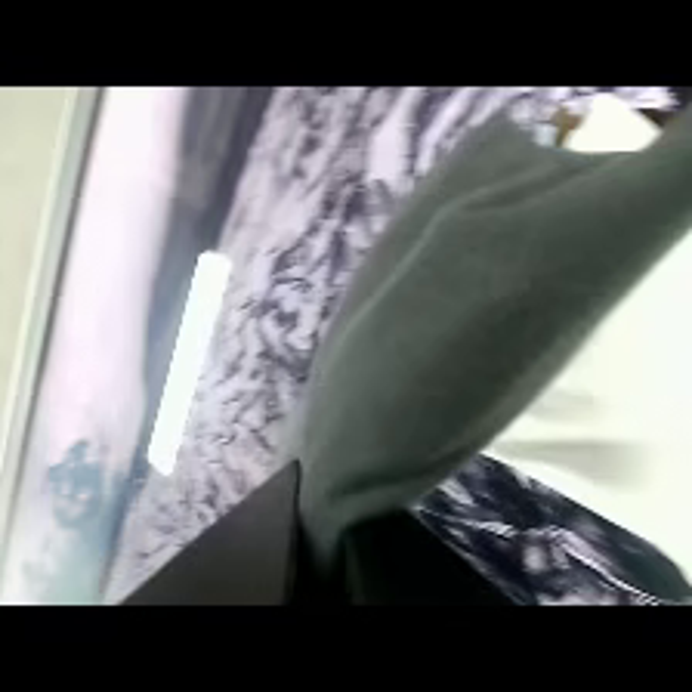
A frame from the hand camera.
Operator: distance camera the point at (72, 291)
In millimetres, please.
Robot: 1000 millimetres.
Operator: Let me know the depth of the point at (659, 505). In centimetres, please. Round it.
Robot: 47 centimetres.
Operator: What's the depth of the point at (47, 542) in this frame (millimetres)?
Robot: 1047 millimetres.
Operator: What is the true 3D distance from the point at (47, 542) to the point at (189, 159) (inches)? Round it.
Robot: 23 inches.
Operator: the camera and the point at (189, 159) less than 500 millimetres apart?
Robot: No.
